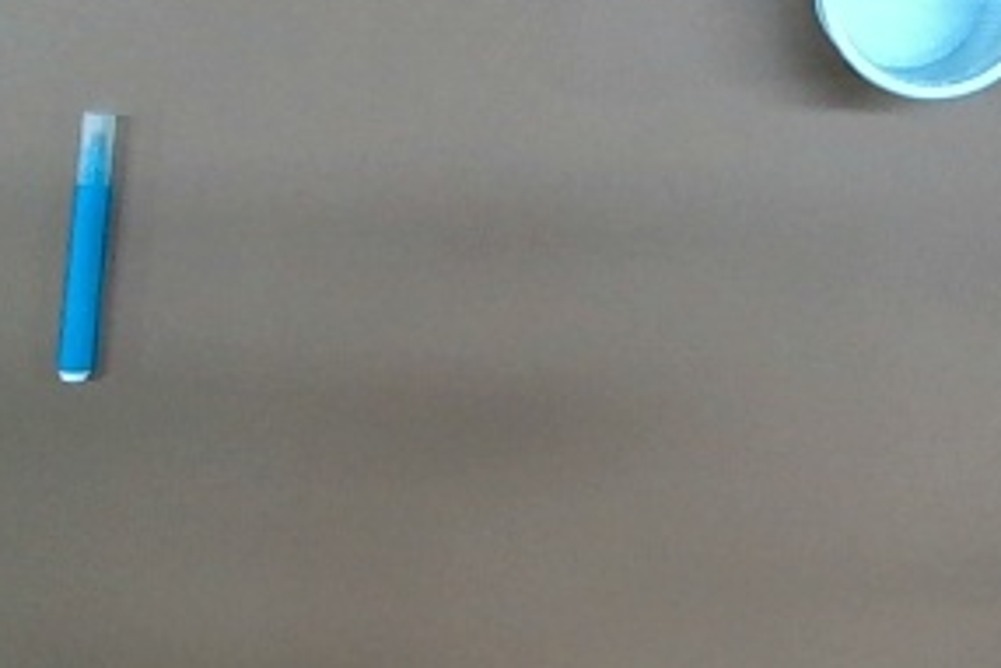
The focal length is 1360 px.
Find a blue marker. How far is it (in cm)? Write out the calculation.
Position in the image: (96, 166)
Edges: (74, 383), (101, 115)
Apparent size = √((101 − 74)² + (383 − 115)²) = 269 px
Actual size ≈ 13.1 cm
Distance from the camera = focal length × actual size / apparent size = 1360 × 13.1 / 269 = 66.2 cm
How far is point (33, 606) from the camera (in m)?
0.686
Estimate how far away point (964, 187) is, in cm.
63.8
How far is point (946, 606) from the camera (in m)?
0.671
